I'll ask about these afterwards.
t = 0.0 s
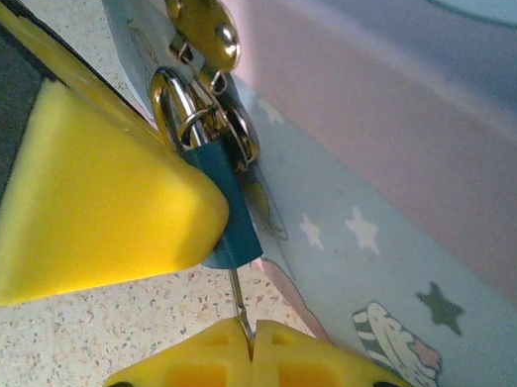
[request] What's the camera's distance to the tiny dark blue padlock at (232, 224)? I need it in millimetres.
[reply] It's about 80 mm away.
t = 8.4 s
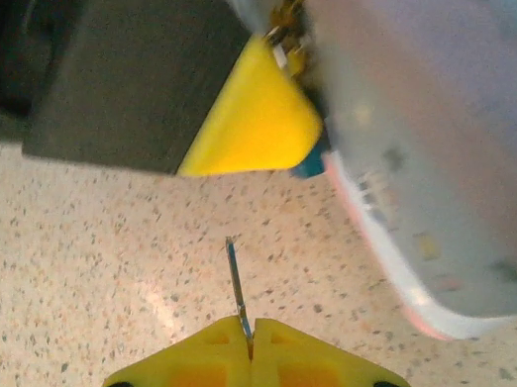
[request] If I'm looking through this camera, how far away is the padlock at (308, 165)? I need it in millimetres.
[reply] About 114 mm from the camera.
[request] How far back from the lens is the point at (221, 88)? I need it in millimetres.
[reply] 84 mm.
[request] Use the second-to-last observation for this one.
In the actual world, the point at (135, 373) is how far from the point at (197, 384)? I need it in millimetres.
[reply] About 13 mm.
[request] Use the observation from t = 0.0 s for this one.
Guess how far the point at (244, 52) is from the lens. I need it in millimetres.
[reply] I'd estimate 63 mm.
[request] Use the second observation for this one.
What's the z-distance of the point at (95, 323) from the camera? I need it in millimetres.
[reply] Its depth is about 200 mm.
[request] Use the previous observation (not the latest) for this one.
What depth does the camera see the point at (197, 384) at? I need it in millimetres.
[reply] Somewhere near 73 mm.
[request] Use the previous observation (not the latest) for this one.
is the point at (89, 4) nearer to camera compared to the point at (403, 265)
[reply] Nope
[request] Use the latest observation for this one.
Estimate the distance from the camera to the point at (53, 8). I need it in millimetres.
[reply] Close to 78 mm.
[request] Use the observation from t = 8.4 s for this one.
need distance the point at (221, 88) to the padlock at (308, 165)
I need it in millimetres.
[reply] Roughly 40 mm in a straight line.
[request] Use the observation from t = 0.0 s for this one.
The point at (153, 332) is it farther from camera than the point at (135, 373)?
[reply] Yep
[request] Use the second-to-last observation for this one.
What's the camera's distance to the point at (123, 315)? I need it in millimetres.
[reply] It's about 195 mm away.
